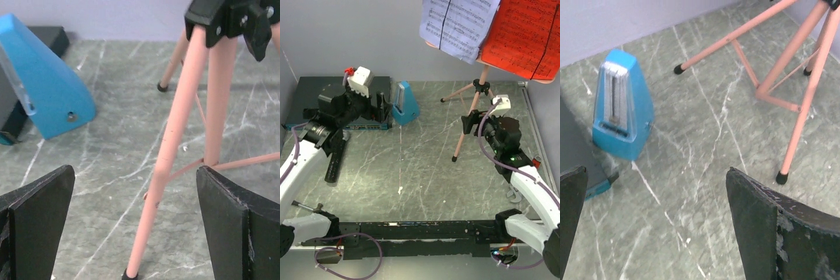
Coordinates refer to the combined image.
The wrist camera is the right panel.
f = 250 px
Question: Is the gripper going to be short of the metronome at <622, 111> even after moving 30 centimeters in the direction it points?
Answer: no

Question: Gripper needs to go left or right to reach the metronome at <622, 111>?
Answer: left

